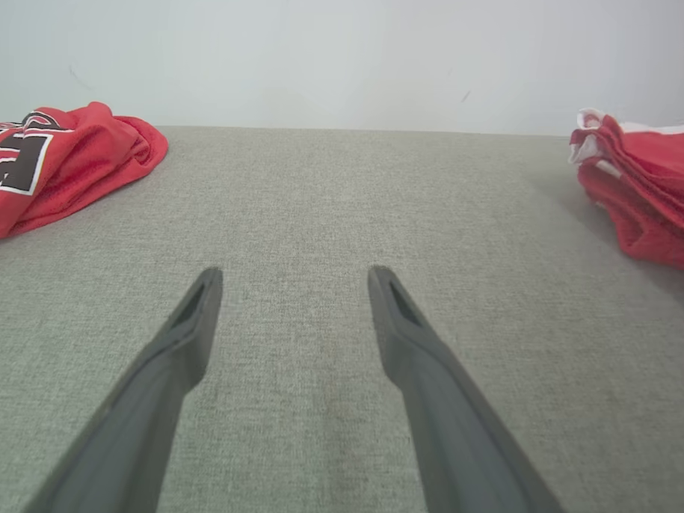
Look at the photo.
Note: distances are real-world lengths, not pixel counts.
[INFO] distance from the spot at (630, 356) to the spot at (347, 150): 25.4 cm
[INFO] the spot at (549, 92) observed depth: 58.7 cm
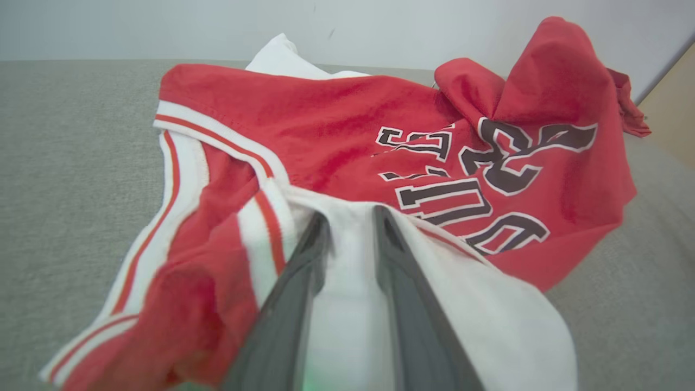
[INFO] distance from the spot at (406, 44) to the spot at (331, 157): 48.3 cm
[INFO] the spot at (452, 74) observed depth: 23.5 cm
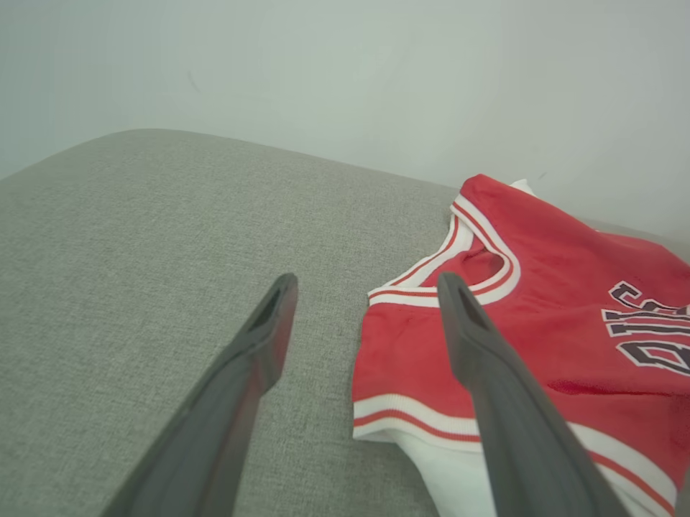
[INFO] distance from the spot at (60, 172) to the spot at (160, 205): 12.0 cm
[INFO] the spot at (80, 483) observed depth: 13.3 cm
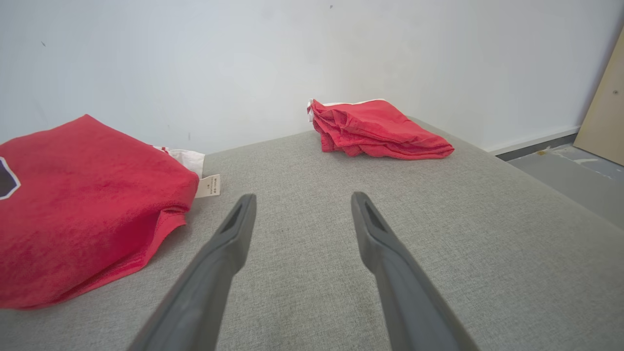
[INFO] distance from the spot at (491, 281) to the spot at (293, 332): 14.6 cm
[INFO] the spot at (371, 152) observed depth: 30.5 cm
